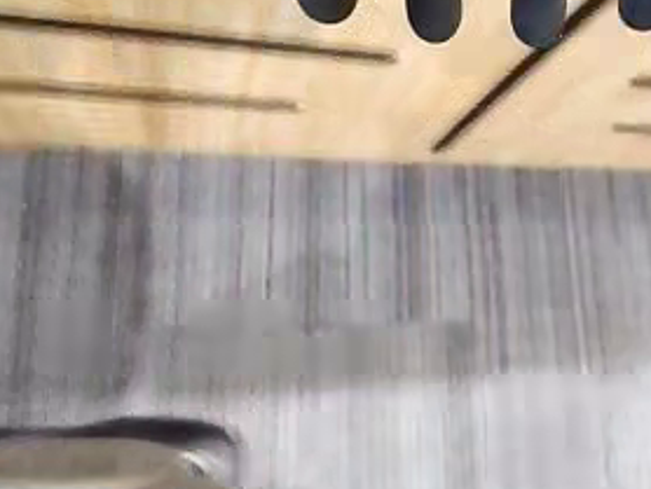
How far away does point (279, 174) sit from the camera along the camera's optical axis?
31.71 inches

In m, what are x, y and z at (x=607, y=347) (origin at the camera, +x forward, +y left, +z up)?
(0.811, -0.336, -0.127)

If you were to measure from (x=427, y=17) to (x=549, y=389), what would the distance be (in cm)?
69.1

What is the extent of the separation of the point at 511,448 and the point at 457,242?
238 millimetres

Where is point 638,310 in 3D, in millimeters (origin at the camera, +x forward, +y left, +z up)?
(830, -386, -85)

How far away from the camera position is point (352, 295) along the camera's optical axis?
2.593 feet

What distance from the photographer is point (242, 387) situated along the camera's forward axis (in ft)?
2.470

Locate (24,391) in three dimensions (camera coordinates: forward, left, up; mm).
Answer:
(730, 256, -129)

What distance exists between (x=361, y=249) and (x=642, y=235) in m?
0.368

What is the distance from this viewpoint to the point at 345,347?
0.778 meters

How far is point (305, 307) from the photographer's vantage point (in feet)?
2.575

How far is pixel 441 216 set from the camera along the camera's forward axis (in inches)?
32.34

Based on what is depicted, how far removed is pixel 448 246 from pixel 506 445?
231mm

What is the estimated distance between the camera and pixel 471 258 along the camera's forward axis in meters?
0.814

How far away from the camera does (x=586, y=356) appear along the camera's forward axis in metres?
0.805

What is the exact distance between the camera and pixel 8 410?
2.379ft

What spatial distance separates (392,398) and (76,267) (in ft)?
1.091
